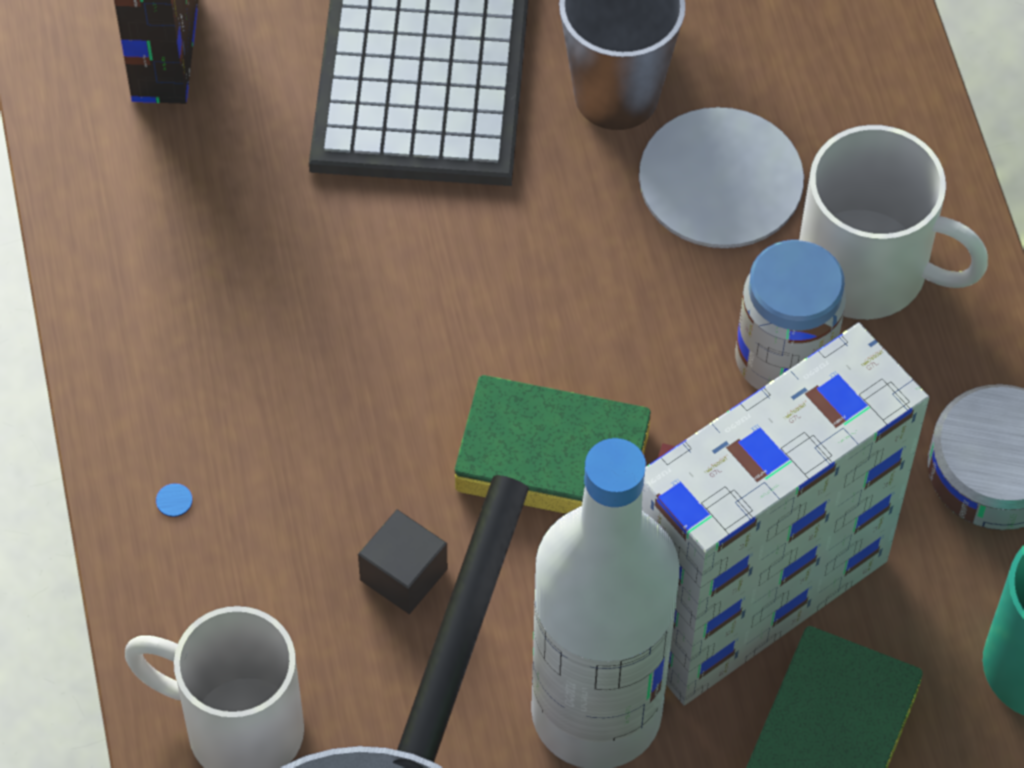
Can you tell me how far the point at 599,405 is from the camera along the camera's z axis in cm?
186.1

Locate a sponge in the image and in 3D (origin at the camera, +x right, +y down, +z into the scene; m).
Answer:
(540, 439), at (0.017, 0.033, 1.849)

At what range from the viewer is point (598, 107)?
196.9 cm

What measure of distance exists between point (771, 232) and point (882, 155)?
3.63 inches

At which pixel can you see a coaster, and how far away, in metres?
(721, 177), 1.970 metres

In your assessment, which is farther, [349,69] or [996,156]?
[996,156]

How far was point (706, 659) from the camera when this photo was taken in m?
1.754

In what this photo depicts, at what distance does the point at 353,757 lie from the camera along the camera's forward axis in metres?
1.681

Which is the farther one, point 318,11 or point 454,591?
point 318,11

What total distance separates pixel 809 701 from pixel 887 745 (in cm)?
5.1

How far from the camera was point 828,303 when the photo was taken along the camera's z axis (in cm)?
181.6

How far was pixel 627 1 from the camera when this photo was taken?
1.969 m

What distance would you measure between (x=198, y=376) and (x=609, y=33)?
35.2cm

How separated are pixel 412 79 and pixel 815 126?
263 millimetres

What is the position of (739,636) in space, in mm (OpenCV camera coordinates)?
(130, 145, 1762)

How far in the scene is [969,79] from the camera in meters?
3.112

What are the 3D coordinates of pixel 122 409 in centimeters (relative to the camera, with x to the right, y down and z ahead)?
(-23.9, 1.6, 188.8)

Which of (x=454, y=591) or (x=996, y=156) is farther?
(x=996, y=156)

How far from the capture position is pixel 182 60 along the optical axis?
1.969 m
